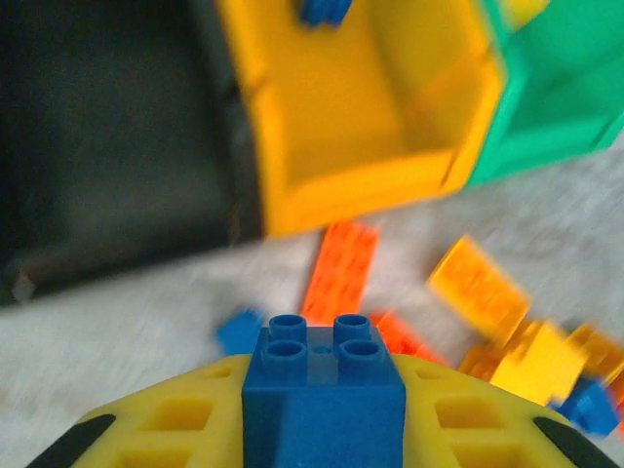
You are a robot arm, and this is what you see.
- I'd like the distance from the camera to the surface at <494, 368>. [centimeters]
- It's about 21.9 centimeters away.
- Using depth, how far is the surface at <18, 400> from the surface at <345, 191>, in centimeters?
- Approximately 18.9 centimeters.
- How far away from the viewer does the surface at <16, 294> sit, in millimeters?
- I'd say 157 millimeters.
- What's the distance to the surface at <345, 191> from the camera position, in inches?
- Its depth is about 7.6 inches.
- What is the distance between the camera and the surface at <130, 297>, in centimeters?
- I'd say 20.0 centimeters.
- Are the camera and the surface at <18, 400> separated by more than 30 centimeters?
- no
